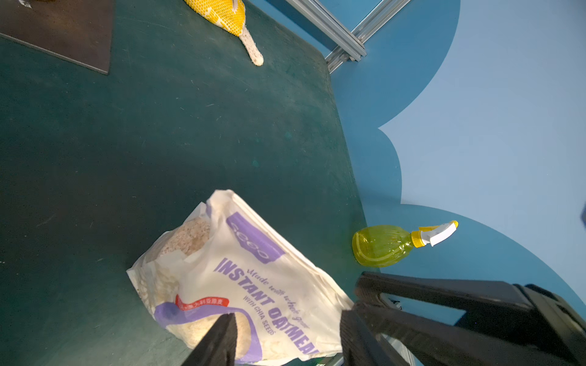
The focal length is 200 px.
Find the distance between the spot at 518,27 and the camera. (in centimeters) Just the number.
37.8
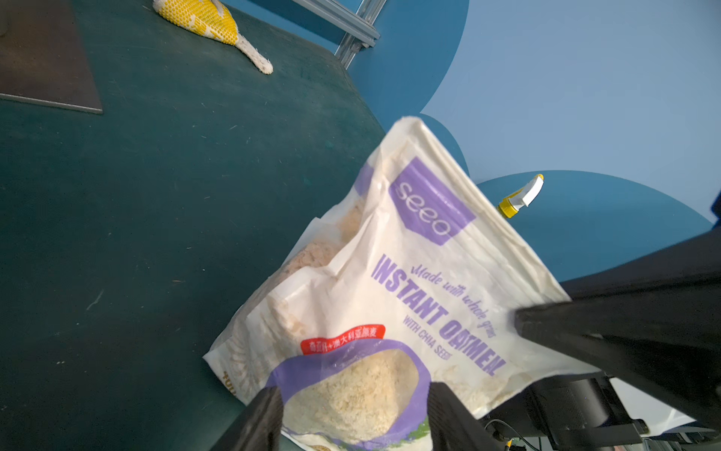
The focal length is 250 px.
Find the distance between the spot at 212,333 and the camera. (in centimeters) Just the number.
19.8
